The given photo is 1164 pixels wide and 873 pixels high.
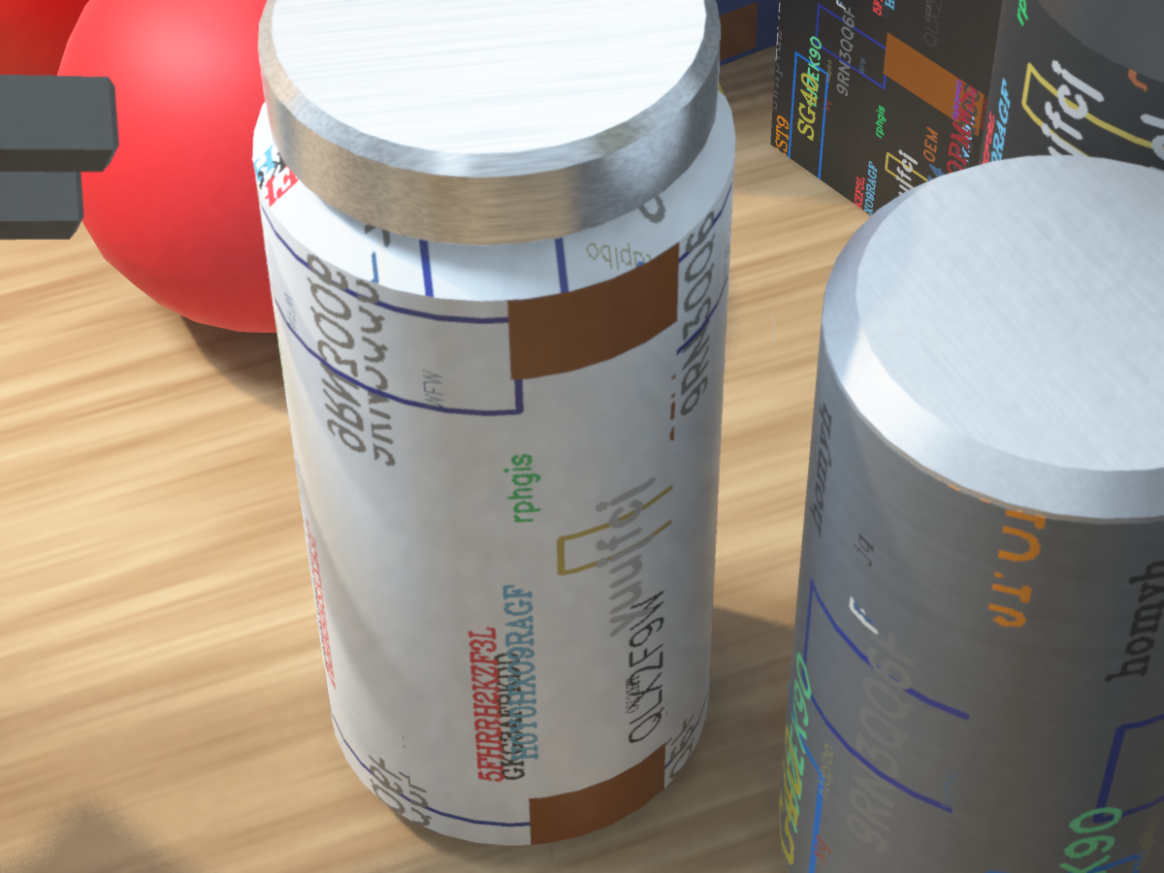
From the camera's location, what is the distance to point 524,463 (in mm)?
324

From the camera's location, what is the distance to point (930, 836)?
34.3cm

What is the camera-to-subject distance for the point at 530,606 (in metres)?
0.346

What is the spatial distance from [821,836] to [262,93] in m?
0.163

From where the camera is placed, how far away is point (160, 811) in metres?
0.402

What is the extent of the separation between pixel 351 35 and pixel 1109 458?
0.354 ft

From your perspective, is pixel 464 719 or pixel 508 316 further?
pixel 464 719

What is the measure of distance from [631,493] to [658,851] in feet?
0.278

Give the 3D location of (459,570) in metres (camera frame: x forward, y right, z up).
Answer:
(0.341, -0.017, -0.019)

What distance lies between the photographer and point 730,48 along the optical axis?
53.4cm

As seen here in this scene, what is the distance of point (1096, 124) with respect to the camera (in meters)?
0.344

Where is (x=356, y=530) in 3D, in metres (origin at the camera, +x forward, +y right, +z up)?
(0.345, -0.032, -0.013)

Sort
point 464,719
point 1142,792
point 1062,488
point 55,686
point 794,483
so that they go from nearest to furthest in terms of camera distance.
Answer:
point 1062,488 < point 1142,792 < point 464,719 < point 55,686 < point 794,483

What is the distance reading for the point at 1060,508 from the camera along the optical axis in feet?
0.946

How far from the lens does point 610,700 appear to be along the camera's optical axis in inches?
14.49

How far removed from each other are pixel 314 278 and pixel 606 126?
0.148 ft

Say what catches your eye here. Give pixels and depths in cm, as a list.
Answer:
- jar (503, 389): 31.3 cm

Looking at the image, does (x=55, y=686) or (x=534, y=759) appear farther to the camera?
(x=55, y=686)
